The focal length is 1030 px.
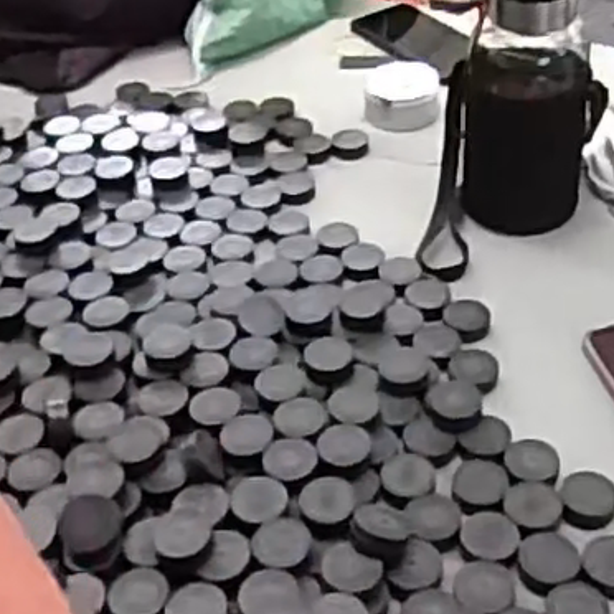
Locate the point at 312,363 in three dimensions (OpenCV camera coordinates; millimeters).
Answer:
(4, 38, 685)

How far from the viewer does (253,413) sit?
2.134 ft

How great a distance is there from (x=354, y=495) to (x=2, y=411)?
23.5cm

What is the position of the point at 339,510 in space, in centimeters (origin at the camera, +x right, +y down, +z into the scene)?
(1.8, 11.5, 58.5)

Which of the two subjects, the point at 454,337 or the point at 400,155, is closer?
the point at 454,337

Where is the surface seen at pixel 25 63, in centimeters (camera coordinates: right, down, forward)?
(-28.2, -24.4, 103.1)

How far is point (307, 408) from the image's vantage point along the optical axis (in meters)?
0.65

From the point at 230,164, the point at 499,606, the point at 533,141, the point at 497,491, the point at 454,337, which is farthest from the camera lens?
the point at 230,164

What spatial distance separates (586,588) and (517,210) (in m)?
0.34

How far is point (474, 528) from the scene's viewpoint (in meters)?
0.59

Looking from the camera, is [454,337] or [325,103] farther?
[325,103]

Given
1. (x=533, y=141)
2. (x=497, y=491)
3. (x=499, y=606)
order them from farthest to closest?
(x=533, y=141), (x=497, y=491), (x=499, y=606)

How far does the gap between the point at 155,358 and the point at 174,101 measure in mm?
363

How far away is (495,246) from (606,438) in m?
0.21

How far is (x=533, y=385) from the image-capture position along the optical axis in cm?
67.1

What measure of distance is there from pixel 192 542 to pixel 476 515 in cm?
16.2

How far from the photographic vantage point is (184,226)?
32.17 inches

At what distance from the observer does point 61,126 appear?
0.93 meters

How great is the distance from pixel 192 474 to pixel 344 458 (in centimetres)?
9.0

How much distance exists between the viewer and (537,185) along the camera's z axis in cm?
78.9

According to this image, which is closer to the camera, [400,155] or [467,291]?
[467,291]

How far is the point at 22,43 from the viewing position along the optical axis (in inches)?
40.98

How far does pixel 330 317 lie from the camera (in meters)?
0.72
